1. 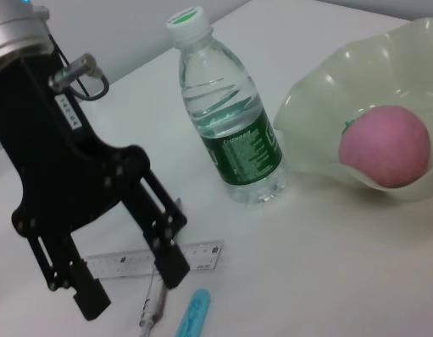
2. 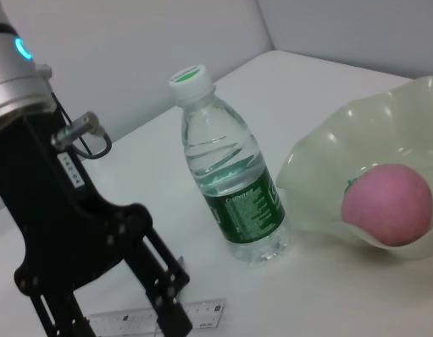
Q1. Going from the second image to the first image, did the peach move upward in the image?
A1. Yes.

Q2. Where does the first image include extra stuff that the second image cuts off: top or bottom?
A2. Bottom.

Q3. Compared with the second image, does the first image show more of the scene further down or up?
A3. Down.

